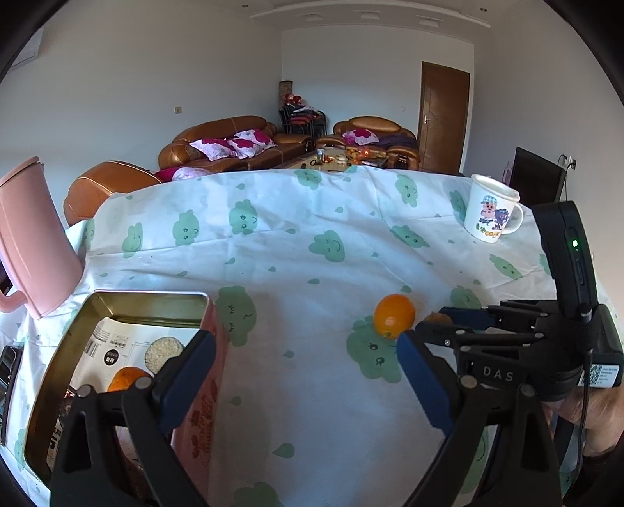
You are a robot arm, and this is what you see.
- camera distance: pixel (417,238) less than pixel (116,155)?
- Yes
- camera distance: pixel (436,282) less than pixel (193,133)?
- Yes
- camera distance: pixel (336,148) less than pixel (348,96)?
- Yes
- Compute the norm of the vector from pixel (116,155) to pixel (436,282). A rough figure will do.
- Close to 2.7 meters.
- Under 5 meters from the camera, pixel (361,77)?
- Yes
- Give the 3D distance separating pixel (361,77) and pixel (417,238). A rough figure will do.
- 4.4 meters or so.
